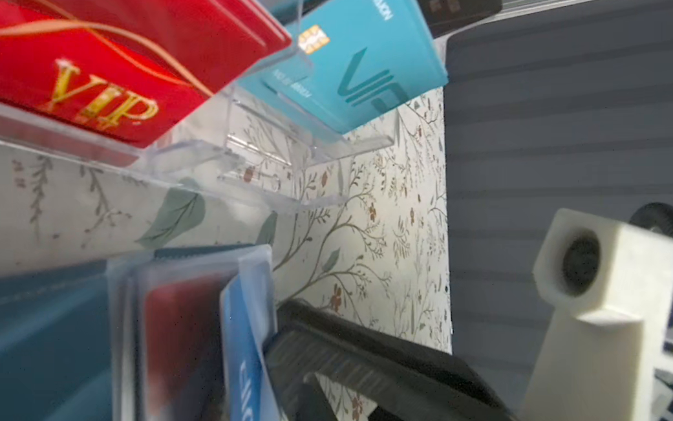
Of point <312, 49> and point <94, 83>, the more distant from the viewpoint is point <312, 49>.
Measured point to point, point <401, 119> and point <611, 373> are 315 mm apart.
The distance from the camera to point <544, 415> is 180 mm.
